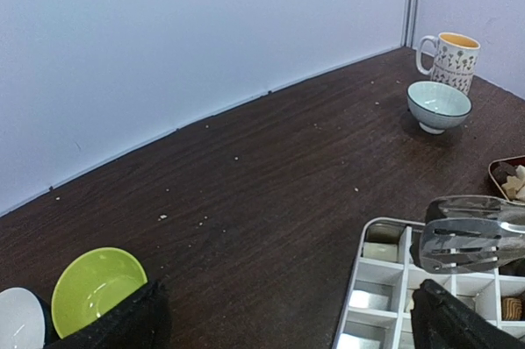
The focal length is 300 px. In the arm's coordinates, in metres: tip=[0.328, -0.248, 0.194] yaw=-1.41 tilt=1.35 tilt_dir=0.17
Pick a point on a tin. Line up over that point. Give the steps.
Tin: pixel (386, 279)
Going straight down, the gripper lands: below the image
Offset right in the image ~ 0.079 m
Offset up in the image ~ 0.079 m
Image right, in the arm's axes = (cos(yaw), sin(yaw)) = (cos(-1.41), sin(-1.41)) = (0.160, -0.987)
Image up, in the arm's axes = (-sin(yaw), cos(yaw)) = (0.987, 0.160)
Move = offset right * image right + offset up * image up = 0.079 * (0.160, -0.987) + 0.079 * (0.987, 0.160) = (0.091, -0.065) m
New position = tip + move = (0.328, -0.248) + (0.091, -0.065) = (0.419, -0.313) m
Length of the move = sqrt(0.091**2 + (-0.065)**2) = 0.112 m
Lined up to begin with (within 0.02 m)? 0.112 >= 0.02, so no
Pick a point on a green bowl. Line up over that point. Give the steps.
Green bowl: pixel (95, 288)
Going straight down, the gripper lands: below the image
Offset right in the image ~ -0.221 m
Offset up in the image ~ 0.062 m
Image right, in the arm's axes = (cos(yaw), sin(yaw)) = (cos(-1.41), sin(-1.41)) = (0.160, -0.987)
Image up, in the arm's axes = (-sin(yaw), cos(yaw)) = (0.987, 0.160)
Move = offset right * image right + offset up * image up = -0.221 * (0.160, -0.987) + 0.062 * (0.987, 0.160) = (0.026, 0.228) m
New position = tip + move = (0.328, -0.248) + (0.026, 0.228) = (0.354, -0.020) m
Length of the move = sqrt(0.026**2 + 0.228**2) = 0.229 m
Lined up to begin with (within 0.02 m)? 0.229 >= 0.02, so no
